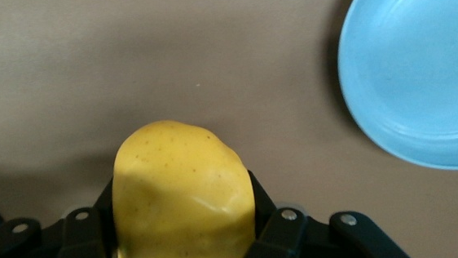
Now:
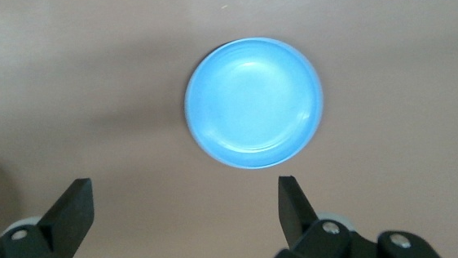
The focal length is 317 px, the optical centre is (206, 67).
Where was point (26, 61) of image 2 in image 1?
[36, 16]
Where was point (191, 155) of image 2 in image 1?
[336, 155]
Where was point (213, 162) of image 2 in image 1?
[374, 165]
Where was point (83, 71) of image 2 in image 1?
[136, 24]
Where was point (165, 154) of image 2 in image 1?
[288, 157]
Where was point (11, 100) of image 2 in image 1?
[20, 86]
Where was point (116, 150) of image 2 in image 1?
hidden
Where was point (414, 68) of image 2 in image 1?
out of view
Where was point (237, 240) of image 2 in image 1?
out of view
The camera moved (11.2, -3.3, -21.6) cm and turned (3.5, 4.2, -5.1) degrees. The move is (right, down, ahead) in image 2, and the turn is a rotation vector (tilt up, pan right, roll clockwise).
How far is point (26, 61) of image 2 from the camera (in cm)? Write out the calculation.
In image 1: (36, 16)
Lens distortion: small
Corrected for the turn = (36, 16) rotated by (-3.5, -4.2, 5.1) degrees = (11, 18)
Shift in y = 18 - 61 = -43 px
Pixels from centre = 18 - 67 = -49 px
Depth = (focal length · move down - pixels from centre · move ahead) / shift = (317 · (-3.3) - (-49) · (-21.6)) / (-43) = (-1046.1 - 1058.4) / (-43) = -2104.5 / (-43) = 48.9 cm
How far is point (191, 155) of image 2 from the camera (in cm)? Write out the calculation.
In image 1: (336, 155)
Lens distortion: small
Corrected for the turn = (336, 155) rotated by (-3.5, -4.2, 5.1) degrees = (303, 184)
Shift in x = 303 - 191 = 112 px
Pixels from centre = 303 - 206 = 97 px
Depth = (focal length · move right - pixels from centre · move ahead) / shift = (317 · 11.2 - 97 · (-21.6)) / 112 = (3550.4 - (-2095.2)) / 112 = 5645.6 / 112 = 50.4 cm
